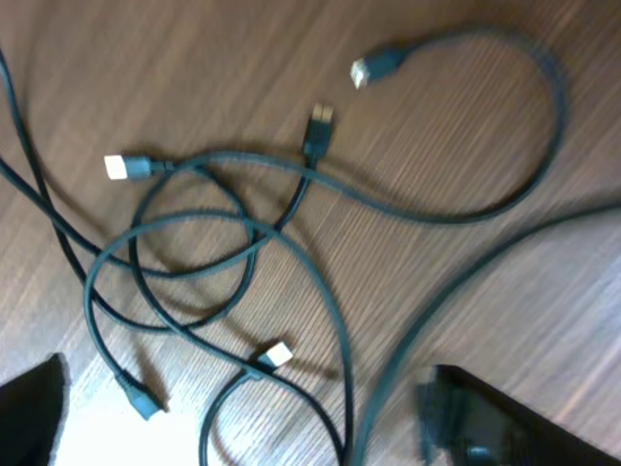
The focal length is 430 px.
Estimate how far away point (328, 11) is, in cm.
26.3
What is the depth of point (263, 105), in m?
0.273
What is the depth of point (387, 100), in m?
0.258
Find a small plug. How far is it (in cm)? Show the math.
Location: (320, 124)
Edge pixels: (313, 159), (325, 106)
Size in the image = sqrt((325 - 313)^2 + (159 - 106)^2) = 54 px
Actual size ≈ 3.3 cm
Depth = focal length * actual size / size in the image = 430 * 3.3 / 54 = 26.3 cm
